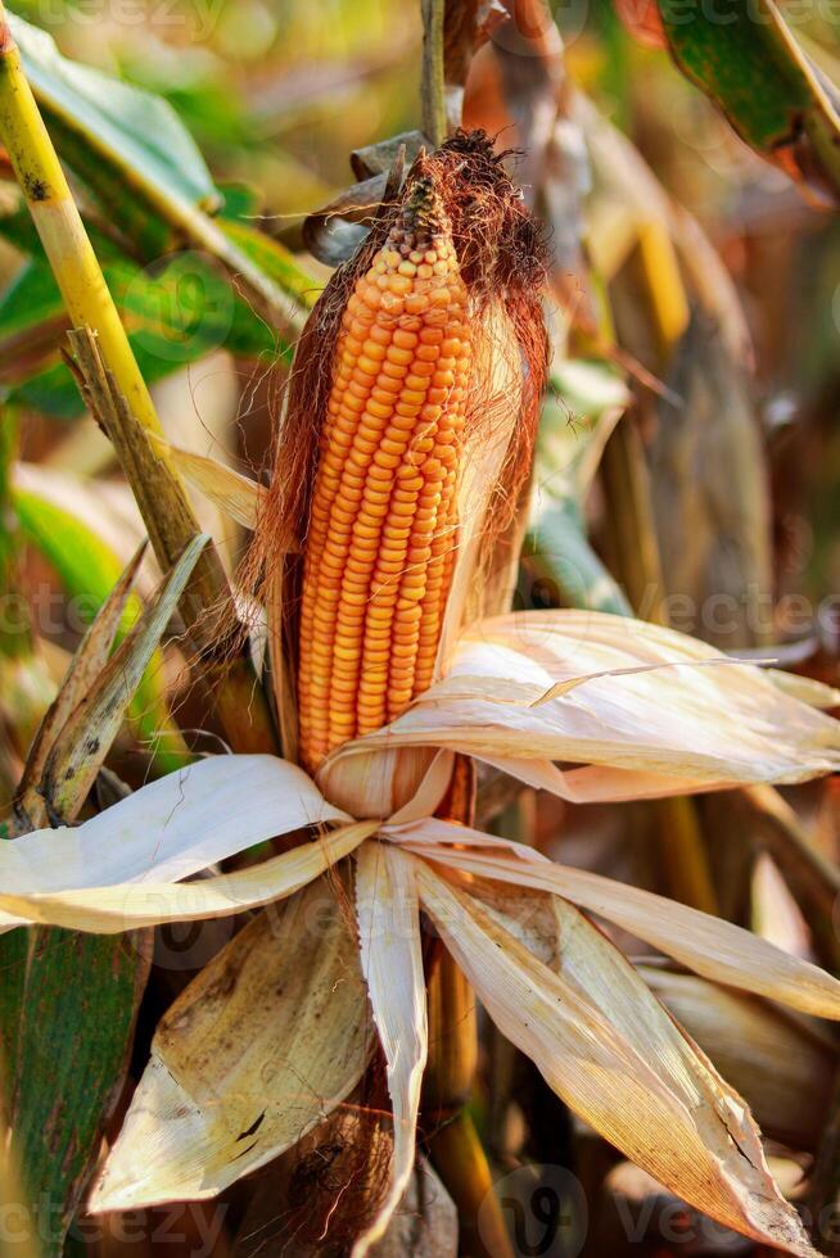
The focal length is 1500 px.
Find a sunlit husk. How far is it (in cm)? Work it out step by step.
Position in the image: (245, 1058)
Opposite edges: (132, 1207), (346, 924)
Span in pixels = sqrt((346 - 132)^2 + (1207 - 924)^2) = 355 px
True span: about 10.3 cm
Distance from the camera = focal length * true span / span in pixels = 1500 * 10.3 / 355 = 43.5 cm
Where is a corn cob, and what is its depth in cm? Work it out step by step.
Position in the image: (385, 487)
Opposite edges: (314, 769), (427, 179)
Span in pixels = sqrt((427 - 314)^2 + (769 - 179)^2) = 601 px
True span: about 17.5 cm
Distance from the camera = focal length * true span / span in pixels = 1500 * 17.5 / 601 = 43.7 cm
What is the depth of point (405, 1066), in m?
0.416
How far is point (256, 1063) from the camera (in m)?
0.436
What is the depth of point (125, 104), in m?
0.585
